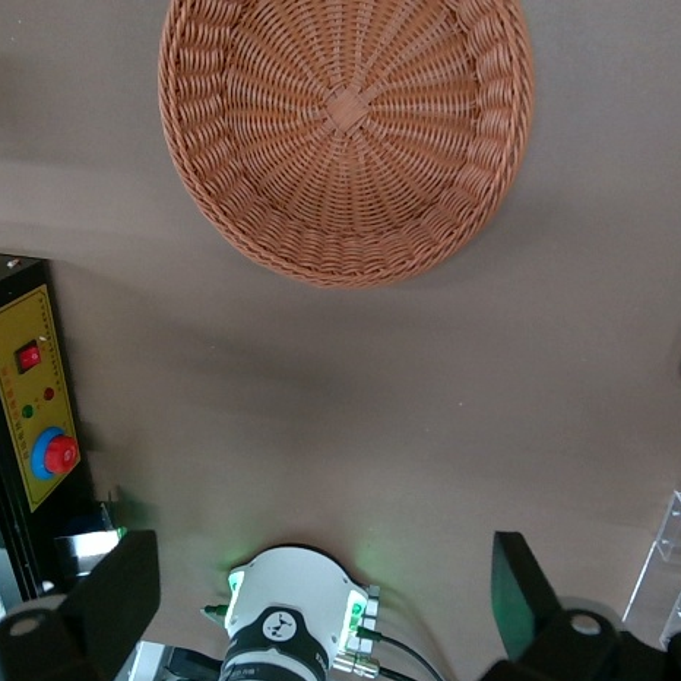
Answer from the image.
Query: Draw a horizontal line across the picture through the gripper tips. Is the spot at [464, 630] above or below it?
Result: below
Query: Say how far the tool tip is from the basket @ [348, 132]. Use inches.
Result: 16.2 inches
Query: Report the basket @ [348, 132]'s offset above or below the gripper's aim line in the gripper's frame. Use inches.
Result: up: 7.5 inches
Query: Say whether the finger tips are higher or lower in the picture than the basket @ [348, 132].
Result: lower
